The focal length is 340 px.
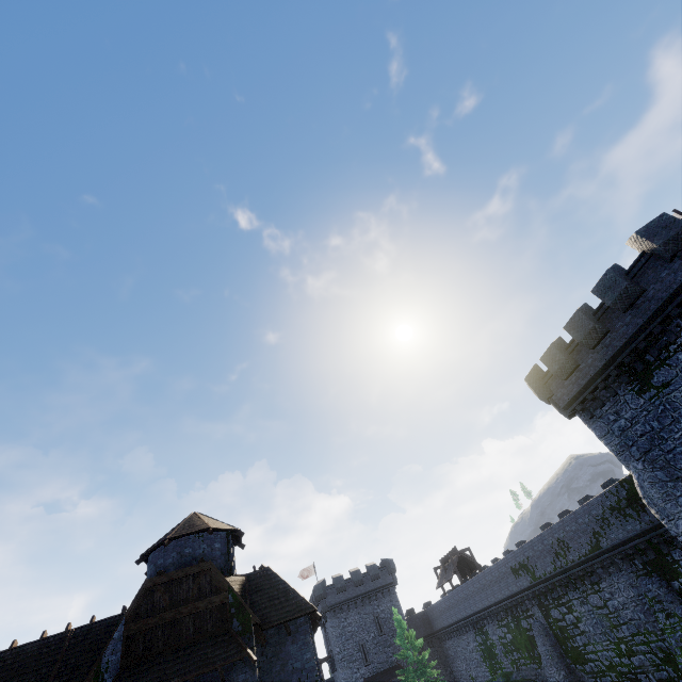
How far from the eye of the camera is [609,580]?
74.5ft

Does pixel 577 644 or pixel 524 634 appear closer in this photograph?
pixel 577 644

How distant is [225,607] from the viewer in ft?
53.5

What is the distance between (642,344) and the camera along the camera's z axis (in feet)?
53.3

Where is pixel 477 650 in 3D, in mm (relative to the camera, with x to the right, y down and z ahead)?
(15197, 34355, 37844)

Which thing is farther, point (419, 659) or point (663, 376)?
point (419, 659)

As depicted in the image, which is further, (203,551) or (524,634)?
(524,634)

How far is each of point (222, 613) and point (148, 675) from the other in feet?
10.6

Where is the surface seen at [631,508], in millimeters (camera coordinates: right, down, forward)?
(17351, 10028, 20375)

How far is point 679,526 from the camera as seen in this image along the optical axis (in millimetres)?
15438

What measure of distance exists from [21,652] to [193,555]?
851 cm

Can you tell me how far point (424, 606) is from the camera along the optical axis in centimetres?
5206

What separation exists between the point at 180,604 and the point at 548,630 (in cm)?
2965

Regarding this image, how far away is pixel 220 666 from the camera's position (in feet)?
46.8

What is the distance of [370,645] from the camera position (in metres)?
42.9

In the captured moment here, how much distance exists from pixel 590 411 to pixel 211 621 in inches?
881

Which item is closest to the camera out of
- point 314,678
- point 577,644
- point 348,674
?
point 314,678

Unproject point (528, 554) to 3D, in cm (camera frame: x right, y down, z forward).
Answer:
(1566, 1789, 2855)

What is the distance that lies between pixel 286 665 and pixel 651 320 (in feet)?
80.1

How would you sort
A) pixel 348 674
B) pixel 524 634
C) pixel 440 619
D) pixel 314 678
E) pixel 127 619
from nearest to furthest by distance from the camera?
pixel 127 619, pixel 314 678, pixel 524 634, pixel 348 674, pixel 440 619

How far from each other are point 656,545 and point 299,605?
20.8 m

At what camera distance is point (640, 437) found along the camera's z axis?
17062 mm

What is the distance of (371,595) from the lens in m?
46.7
